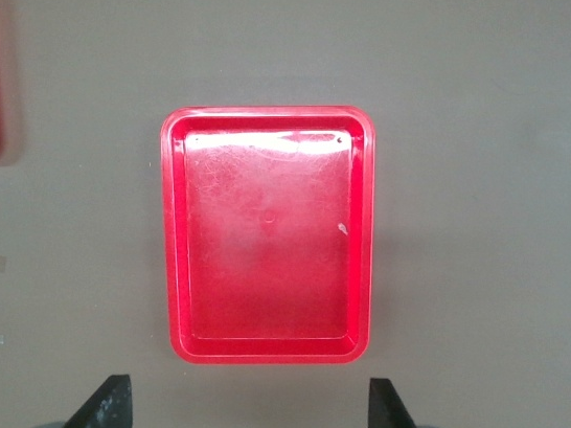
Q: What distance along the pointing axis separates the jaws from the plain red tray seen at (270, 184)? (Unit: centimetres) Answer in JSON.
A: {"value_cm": 38.4}
